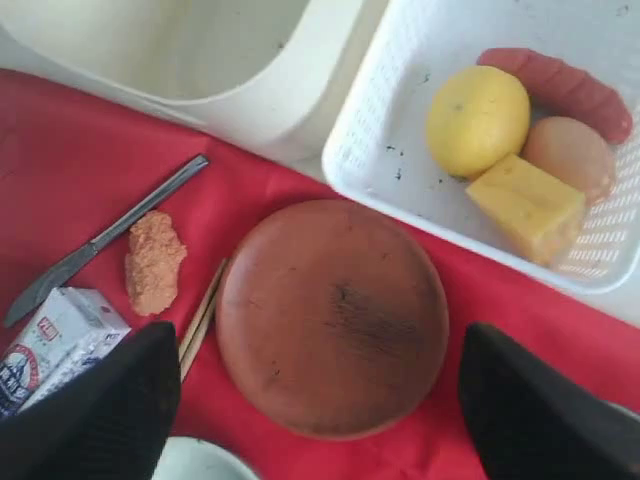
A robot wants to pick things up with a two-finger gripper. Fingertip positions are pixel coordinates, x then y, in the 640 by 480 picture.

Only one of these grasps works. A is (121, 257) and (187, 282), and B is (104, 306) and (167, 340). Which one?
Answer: A

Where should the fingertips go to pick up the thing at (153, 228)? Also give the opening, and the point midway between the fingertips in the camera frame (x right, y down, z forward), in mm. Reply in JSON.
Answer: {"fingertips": [[117, 246], [197, 277]], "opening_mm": 69, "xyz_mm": [-115, 30, 351]}

